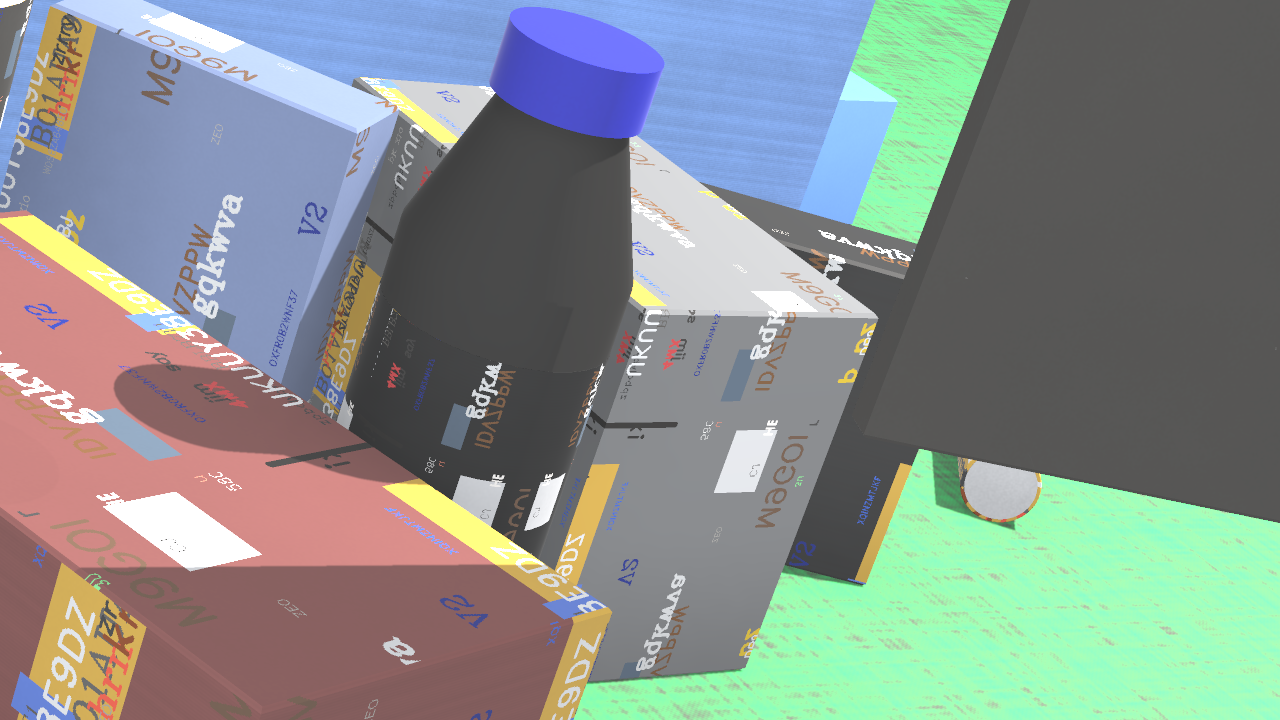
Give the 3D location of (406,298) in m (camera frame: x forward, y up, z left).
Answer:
(0.574, 0.011, 0.043)

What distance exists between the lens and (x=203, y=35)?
666mm

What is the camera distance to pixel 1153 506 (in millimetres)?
852

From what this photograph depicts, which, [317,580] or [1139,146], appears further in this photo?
[1139,146]

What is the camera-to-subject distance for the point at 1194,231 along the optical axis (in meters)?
0.571

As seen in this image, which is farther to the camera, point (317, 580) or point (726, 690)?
point (726, 690)

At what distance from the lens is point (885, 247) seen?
0.724 metres

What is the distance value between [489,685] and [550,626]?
16 millimetres

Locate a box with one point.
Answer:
(202,173)

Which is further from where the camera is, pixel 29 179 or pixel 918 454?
pixel 918 454

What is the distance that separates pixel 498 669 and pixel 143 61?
0.186 meters

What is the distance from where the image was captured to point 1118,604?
0.781 m

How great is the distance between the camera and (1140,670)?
0.749 meters

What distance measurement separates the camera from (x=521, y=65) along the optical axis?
22.08 inches

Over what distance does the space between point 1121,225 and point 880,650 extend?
174 millimetres

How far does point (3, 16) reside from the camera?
0.613 meters

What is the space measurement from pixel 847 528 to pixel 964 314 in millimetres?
173

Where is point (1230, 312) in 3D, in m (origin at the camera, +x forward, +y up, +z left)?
(0.581, 0.009, -0.111)
